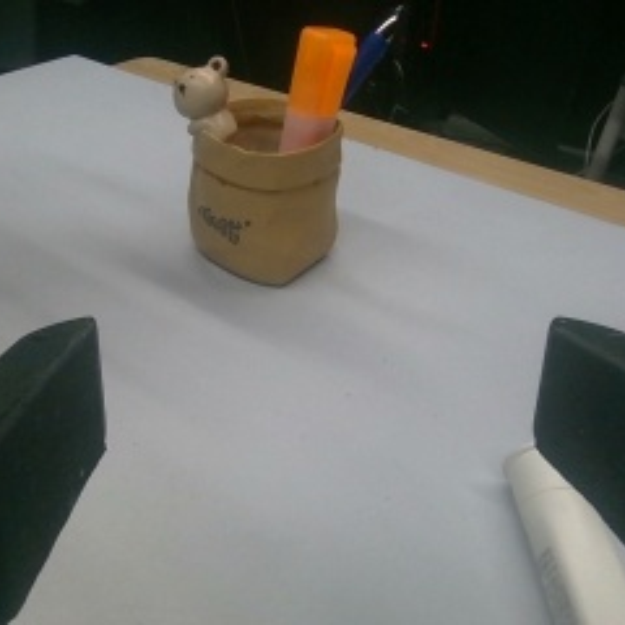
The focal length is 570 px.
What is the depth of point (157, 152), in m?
0.443
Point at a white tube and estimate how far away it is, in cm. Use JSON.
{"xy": [584, 579], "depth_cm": 16.4}
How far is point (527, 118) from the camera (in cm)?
171.2
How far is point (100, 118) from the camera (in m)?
0.500
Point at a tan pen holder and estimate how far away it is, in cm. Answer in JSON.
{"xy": [261, 194], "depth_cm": 27.2}
